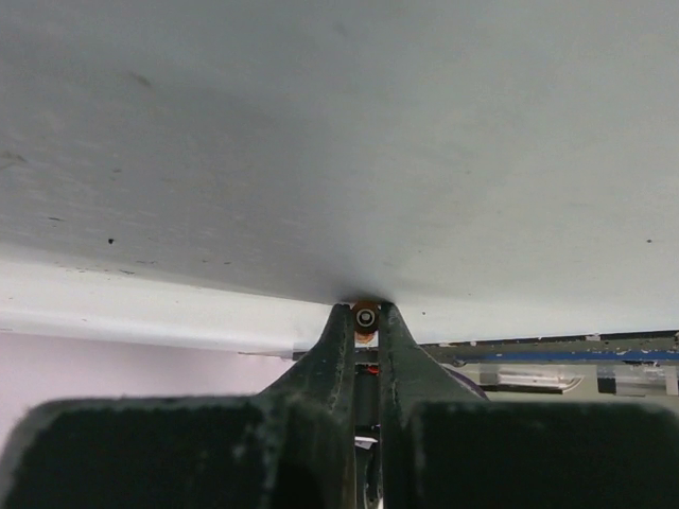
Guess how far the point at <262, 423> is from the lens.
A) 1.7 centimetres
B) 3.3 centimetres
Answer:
B
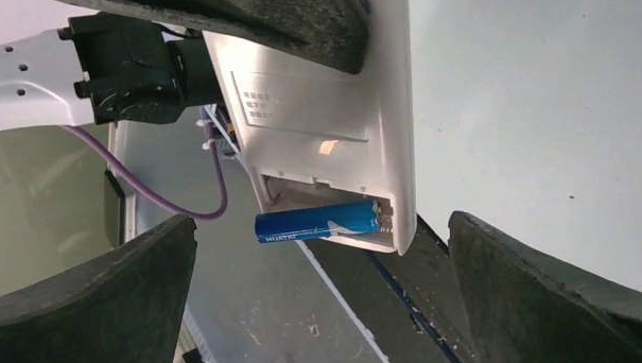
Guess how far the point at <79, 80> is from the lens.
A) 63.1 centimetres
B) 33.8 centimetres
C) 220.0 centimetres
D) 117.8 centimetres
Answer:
B
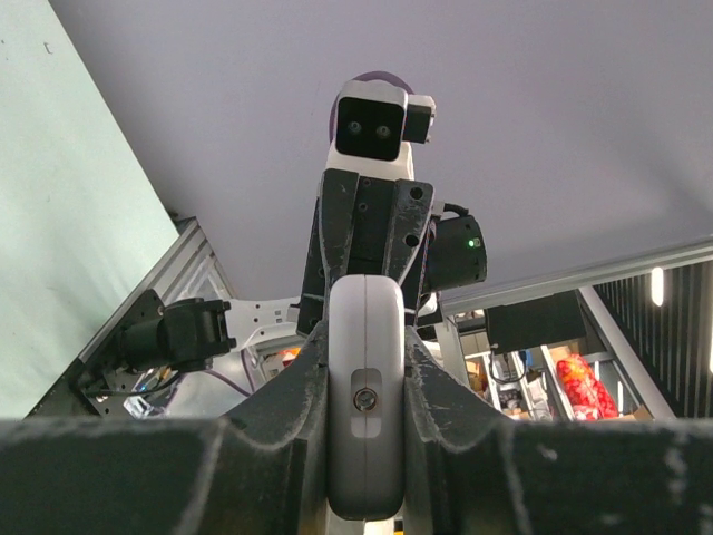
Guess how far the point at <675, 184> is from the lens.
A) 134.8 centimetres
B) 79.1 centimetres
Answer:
B
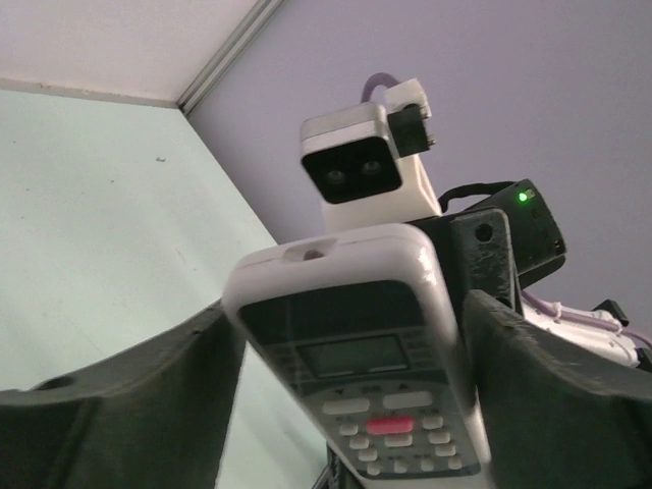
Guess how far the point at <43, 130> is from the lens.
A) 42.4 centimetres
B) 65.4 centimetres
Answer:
B
